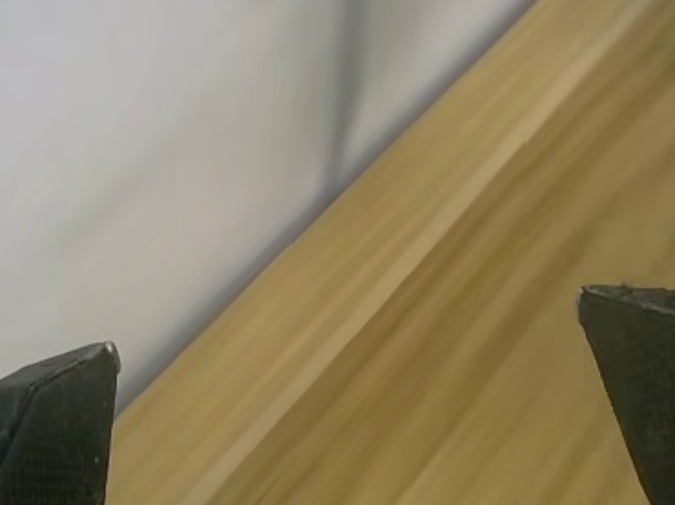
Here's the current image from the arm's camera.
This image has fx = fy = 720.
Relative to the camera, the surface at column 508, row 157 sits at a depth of 43.3 cm.
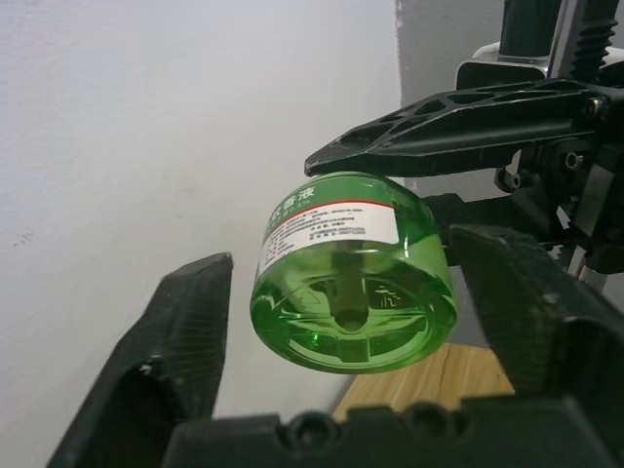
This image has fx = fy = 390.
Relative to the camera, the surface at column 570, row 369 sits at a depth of 6.9 cm.
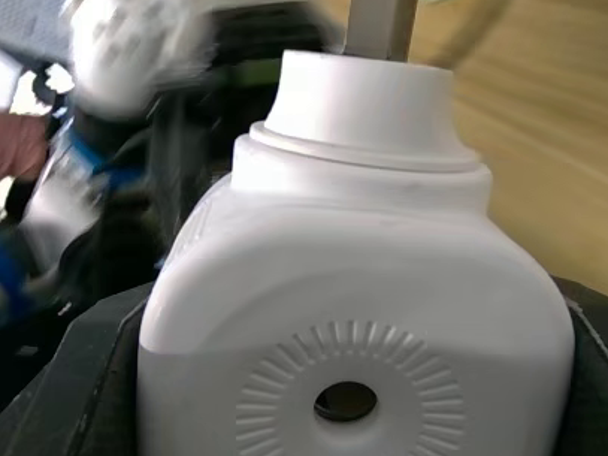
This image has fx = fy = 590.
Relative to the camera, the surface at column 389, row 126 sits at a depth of 7.2 cm.
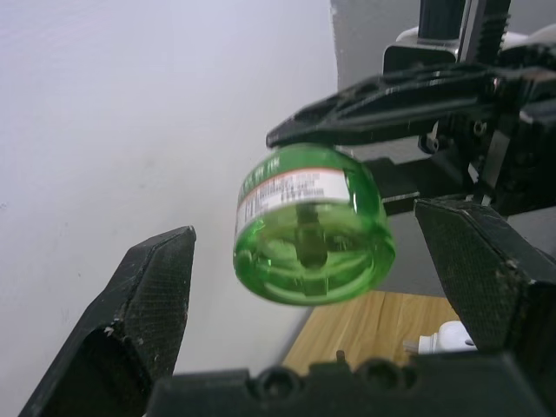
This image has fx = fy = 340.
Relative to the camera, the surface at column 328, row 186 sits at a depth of 10.7 cm.
